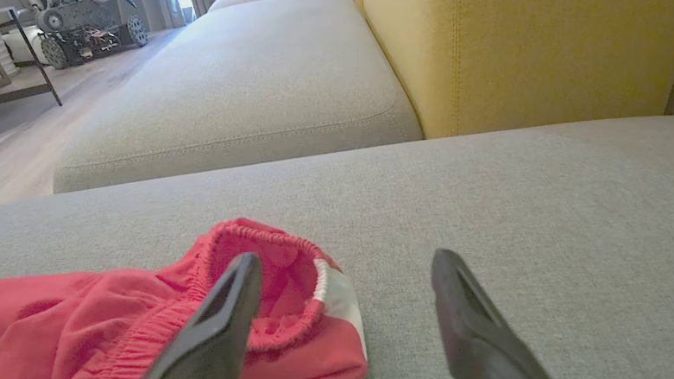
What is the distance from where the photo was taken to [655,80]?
1.741 ft

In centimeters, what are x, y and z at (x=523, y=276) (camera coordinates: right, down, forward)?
(10.7, 5.0, 23.9)

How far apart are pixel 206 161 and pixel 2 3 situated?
3874 millimetres

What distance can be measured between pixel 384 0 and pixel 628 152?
0.661 m

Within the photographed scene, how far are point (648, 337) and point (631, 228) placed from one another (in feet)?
0.292

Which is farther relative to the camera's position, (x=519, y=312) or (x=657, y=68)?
(x=657, y=68)

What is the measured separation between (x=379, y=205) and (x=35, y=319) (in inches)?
8.70

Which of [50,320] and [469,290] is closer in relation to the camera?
[469,290]

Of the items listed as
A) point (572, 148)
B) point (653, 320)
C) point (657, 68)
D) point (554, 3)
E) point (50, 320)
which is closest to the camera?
point (50, 320)

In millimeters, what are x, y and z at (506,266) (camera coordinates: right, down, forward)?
(100, 46, 248)

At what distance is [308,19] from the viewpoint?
3.575 feet

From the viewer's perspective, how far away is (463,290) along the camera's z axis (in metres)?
0.092

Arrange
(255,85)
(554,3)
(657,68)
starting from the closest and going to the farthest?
(554,3)
(657,68)
(255,85)

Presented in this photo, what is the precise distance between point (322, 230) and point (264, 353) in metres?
0.135

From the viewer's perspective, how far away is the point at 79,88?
2.401 m

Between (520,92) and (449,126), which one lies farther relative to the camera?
(449,126)

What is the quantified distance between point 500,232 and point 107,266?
275 mm

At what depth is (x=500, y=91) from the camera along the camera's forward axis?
532 mm

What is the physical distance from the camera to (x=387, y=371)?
0.200 meters

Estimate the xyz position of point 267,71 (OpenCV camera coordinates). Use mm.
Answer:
(-116, -197, 734)

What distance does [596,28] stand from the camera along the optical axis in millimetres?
491

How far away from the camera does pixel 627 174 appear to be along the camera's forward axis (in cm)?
31.8

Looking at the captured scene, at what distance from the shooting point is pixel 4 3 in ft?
10.896
